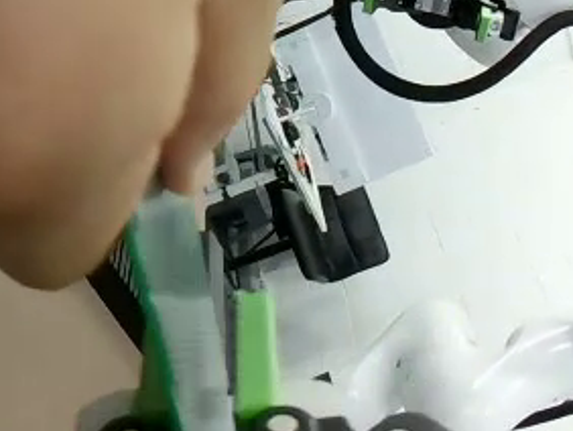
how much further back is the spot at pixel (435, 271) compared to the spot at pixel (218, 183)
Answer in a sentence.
The gap is 1.07 m.
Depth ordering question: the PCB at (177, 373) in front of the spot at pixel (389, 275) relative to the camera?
yes
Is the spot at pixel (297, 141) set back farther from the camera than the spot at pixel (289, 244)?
no
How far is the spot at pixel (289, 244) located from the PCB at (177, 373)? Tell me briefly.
Just about 3.48 m.
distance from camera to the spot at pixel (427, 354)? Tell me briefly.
Close to 0.89 m.
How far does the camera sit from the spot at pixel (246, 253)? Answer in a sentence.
It's roughly 3.78 m from the lens.
